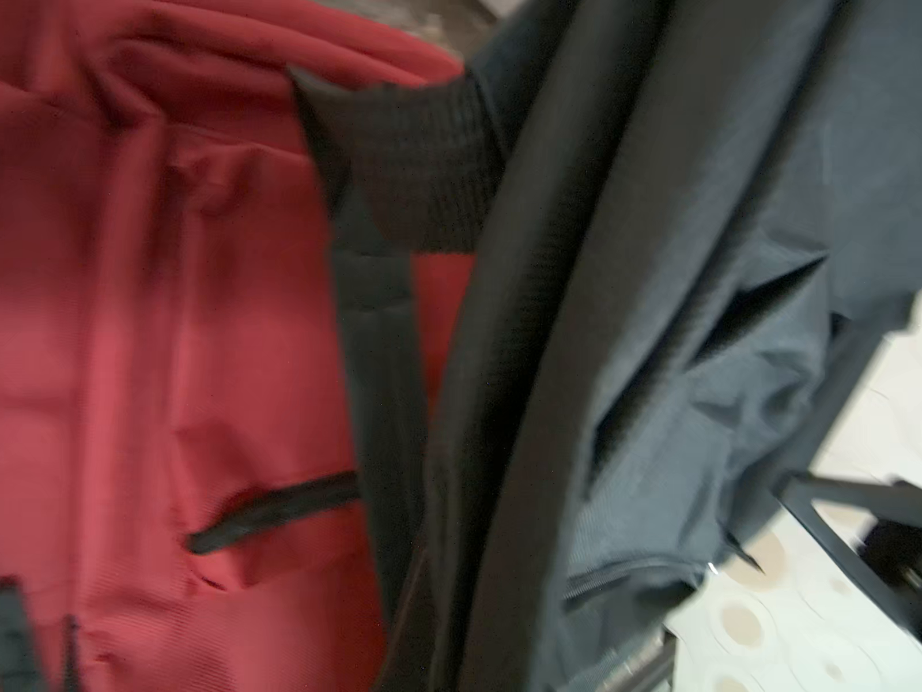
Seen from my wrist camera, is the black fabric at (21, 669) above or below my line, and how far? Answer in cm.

down by 5.4 cm

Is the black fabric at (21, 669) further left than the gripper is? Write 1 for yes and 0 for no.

1

